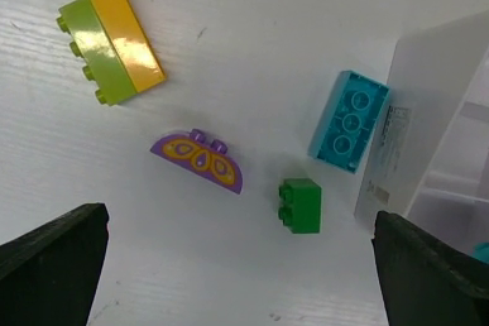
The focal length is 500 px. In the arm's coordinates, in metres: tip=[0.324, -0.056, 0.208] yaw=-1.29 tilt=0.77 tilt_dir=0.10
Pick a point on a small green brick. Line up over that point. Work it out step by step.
Small green brick: pixel (301, 193)
Where the gripper would land: (203, 156)
Gap right in the image ≈ 0.064 m
Gap up in the image ≈ -0.026 m
Image right, in the arm's axes = (cos(yaw), sin(yaw)) = (cos(-1.29), sin(-1.29)) = (0.277, -0.961)
Image up, in the arm's axes = (-sin(yaw), cos(yaw)) = (0.961, 0.277)
Move = gap right × image right + gap up × image up = 0.064 × (0.277, -0.961) + (-0.026) × (0.961, 0.277) = (-0.007, -0.069) m
New position = tip + move = (0.324, -0.056) + (-0.007, -0.069) = (0.317, -0.125) m
Distance to move = √((-0.007)² + (-0.069)²) = 0.069 m
Already lined up (within 0.02 m)? 0.069 ≥ 0.02, so no
